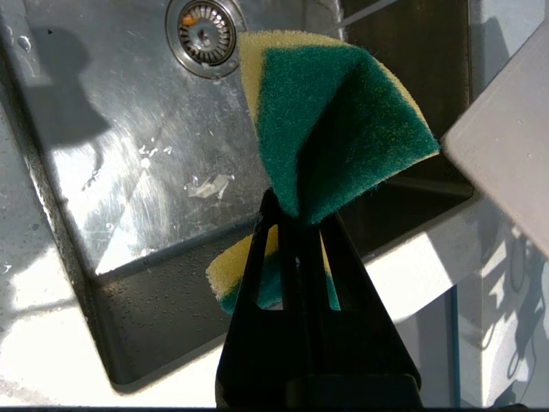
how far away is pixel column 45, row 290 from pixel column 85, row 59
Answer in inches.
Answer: 12 inches.
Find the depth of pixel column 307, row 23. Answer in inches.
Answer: 23 inches.
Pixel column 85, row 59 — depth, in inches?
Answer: 17 inches.
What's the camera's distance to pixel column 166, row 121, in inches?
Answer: 19 inches.
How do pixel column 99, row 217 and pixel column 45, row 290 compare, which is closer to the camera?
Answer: Pixel column 45, row 290.
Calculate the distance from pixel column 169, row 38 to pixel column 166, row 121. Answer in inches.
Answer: 4 inches.
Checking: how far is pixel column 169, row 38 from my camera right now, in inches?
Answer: 19 inches.
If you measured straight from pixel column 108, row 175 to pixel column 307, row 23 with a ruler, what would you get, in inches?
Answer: 15 inches.
